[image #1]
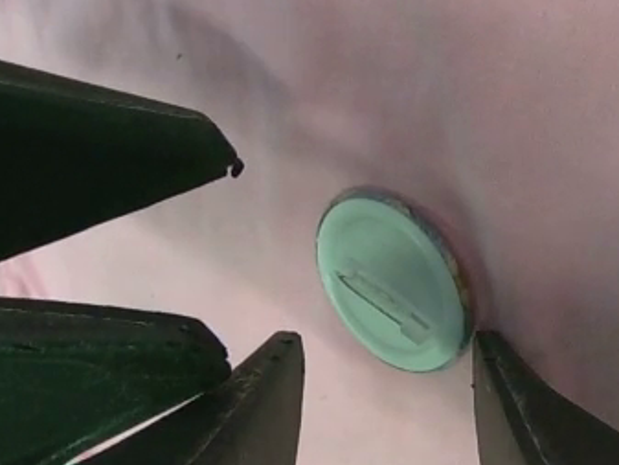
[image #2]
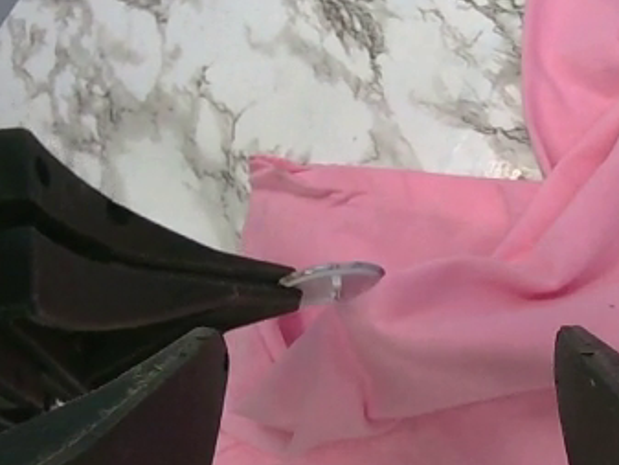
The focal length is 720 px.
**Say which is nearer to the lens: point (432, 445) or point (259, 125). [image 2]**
Point (432, 445)

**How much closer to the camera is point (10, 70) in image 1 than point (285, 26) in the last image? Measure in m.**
0.321 m

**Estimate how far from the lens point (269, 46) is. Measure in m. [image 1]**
0.152 m

